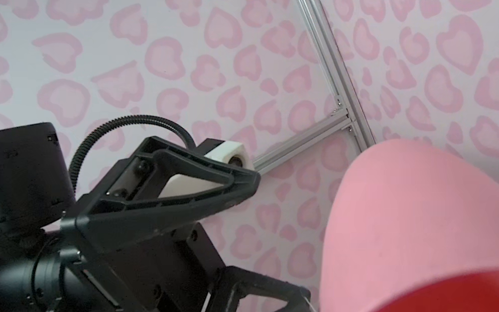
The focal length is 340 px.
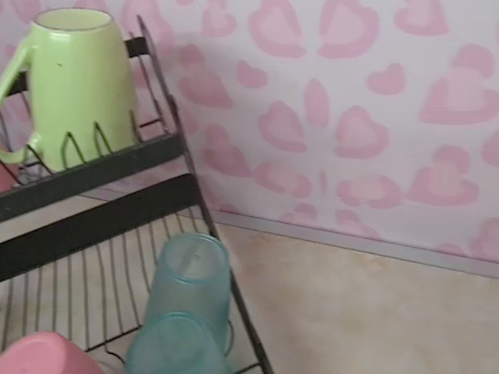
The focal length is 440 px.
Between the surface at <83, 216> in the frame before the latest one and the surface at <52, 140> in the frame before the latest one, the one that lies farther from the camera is the surface at <52, 140> in the frame before the latest one.
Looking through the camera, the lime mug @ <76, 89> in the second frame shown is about 31.7 centimeters away.
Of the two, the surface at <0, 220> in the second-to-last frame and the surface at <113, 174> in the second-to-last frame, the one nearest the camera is the surface at <113, 174> in the second-to-last frame.
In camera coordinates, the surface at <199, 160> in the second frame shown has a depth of 59.2 centimeters.
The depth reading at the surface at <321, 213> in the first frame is 72.7 centimeters.
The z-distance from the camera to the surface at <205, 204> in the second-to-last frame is 17.5 centimeters.
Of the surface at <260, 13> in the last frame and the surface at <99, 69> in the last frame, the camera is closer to the surface at <99, 69> in the last frame.
